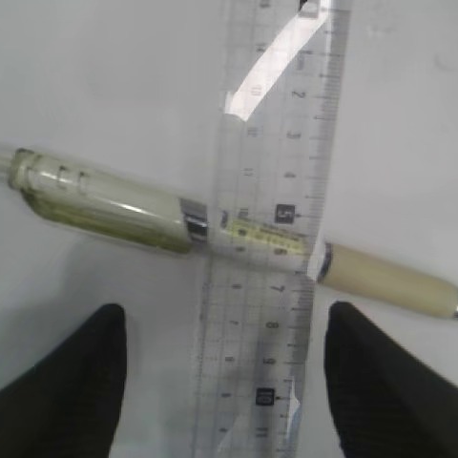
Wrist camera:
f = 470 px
- the ruler near (x=284, y=57) in-plane fingertip correction (centimeters): 1.4 right, then 6.7 up
- camera-to-ruler near (x=284, y=57) distance (centimeters): 11.8
